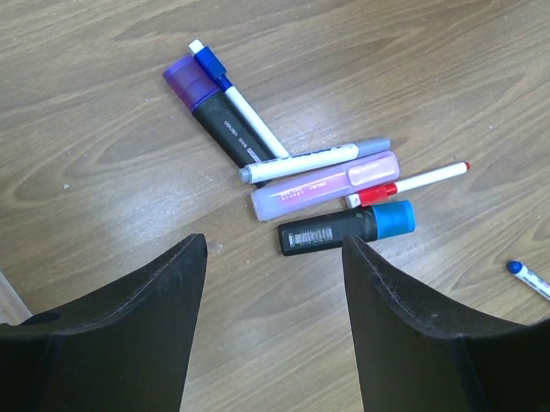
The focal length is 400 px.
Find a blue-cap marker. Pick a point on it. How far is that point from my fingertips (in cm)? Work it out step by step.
Where the fingertips would meet: pixel (273, 244), depth ≈ 14.9 cm
Blue-cap marker: pixel (204, 56), depth ≈ 28.5 cm
Ahead = object depth − fingertip depth = 28.5 − 14.9 = 13.6 cm
Right of the fingertips ≈ -5.5 cm
Down from the fingertips ≈ -11.7 cm
Straight-line distance = √(ahead² + right² + down²) = √(13.6² + (-5.5)² + (-11.7)²) = 18.8 cm
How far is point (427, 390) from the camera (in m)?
0.060
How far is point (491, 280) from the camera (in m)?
0.341
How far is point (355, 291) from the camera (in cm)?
12.2
